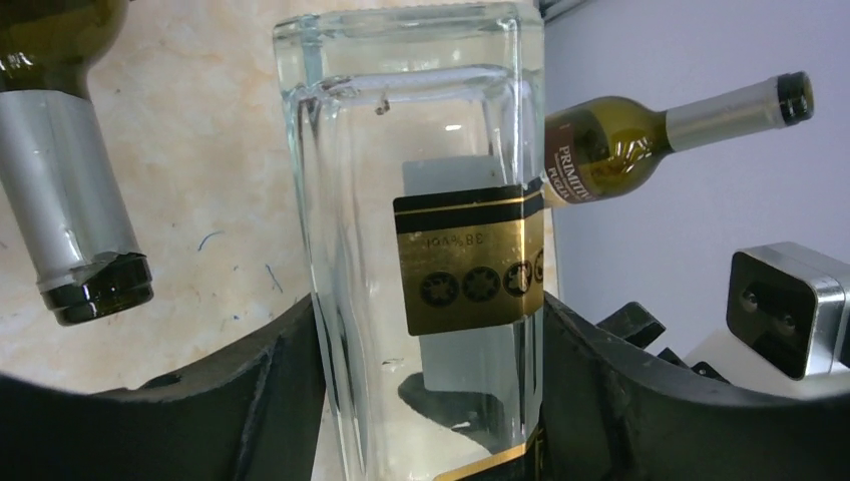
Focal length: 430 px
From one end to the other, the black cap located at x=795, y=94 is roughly 26 mm.
